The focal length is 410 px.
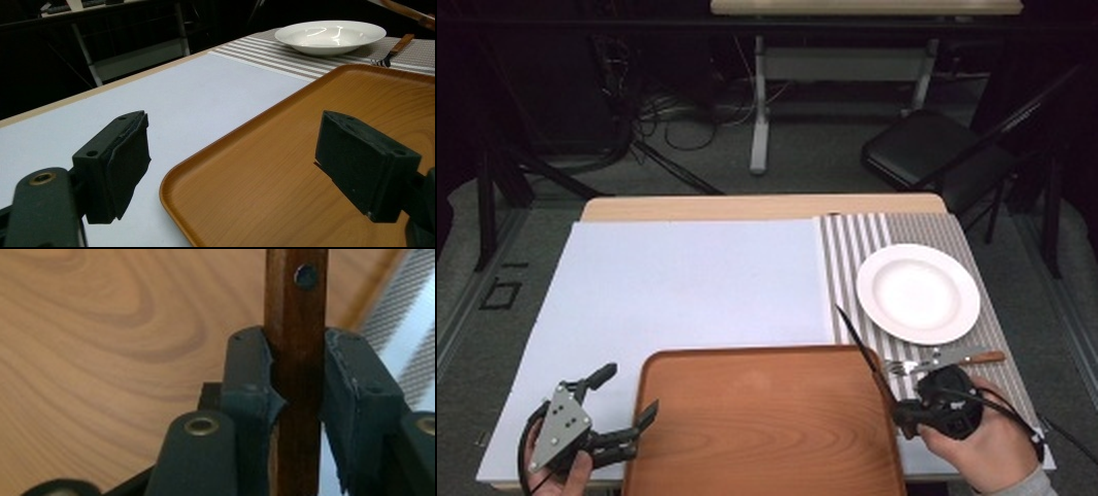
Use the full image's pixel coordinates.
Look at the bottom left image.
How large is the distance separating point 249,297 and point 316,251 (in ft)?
0.28

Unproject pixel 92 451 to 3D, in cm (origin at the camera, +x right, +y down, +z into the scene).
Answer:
(-5.3, 3.3, 18.6)

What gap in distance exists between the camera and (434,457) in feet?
0.20

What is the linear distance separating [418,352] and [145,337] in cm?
11.5

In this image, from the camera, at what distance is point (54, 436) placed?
192 millimetres

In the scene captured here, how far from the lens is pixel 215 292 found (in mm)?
179

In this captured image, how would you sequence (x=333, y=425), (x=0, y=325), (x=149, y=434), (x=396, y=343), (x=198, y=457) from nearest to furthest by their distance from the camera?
1. (x=198, y=457)
2. (x=333, y=425)
3. (x=396, y=343)
4. (x=149, y=434)
5. (x=0, y=325)

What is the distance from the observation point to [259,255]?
0.18 meters

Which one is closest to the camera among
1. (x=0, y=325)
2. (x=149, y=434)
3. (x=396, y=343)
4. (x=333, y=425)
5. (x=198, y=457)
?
(x=198, y=457)

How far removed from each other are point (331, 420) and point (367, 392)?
1.7cm

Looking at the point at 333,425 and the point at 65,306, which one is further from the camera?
the point at 65,306

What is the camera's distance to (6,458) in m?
0.20

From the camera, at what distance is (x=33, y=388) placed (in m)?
0.20

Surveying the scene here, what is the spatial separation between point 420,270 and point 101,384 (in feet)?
0.48

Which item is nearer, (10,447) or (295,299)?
(295,299)

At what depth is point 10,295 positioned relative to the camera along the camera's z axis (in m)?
0.20

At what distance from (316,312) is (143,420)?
0.361 feet

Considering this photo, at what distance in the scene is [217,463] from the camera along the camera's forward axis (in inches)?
2.50

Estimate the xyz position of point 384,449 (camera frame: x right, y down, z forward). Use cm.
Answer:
(3.1, 1.4, 7.4)

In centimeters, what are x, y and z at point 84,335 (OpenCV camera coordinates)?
(-6.0, -1.7, 19.3)

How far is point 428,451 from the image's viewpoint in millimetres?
62

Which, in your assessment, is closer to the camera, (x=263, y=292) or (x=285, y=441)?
(x=285, y=441)

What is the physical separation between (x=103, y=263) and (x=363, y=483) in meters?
0.16
